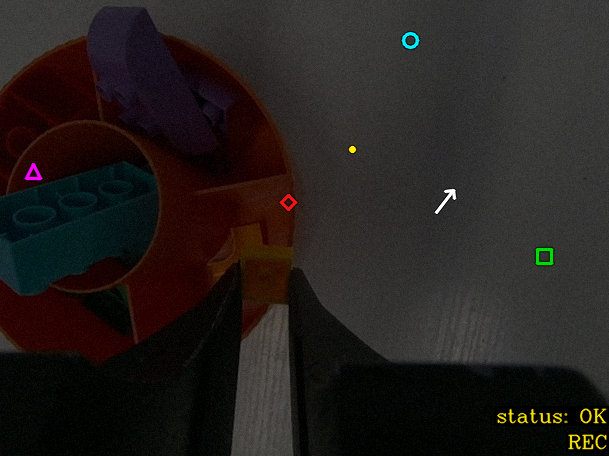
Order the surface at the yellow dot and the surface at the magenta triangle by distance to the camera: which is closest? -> The surface at the magenta triangle is in front.
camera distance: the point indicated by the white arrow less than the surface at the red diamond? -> no
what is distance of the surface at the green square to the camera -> Around 25.5 cm.
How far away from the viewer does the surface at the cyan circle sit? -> The depth is 26.1 cm.
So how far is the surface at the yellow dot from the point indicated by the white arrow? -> ~6.2 cm
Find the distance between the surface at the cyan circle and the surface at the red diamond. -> About 14.2 cm.
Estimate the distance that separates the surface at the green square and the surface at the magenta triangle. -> Close to 25.5 cm.
